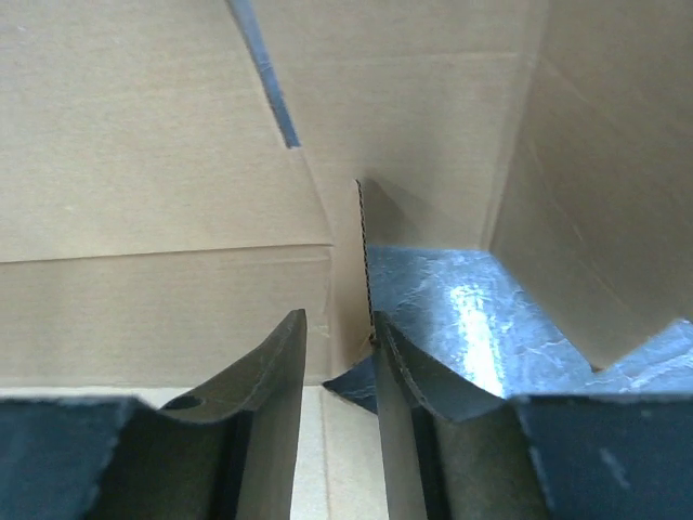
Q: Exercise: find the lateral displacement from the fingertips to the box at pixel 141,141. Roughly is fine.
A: 0.06 m left
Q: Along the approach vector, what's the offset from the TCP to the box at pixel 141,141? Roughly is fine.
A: around 0.03 m
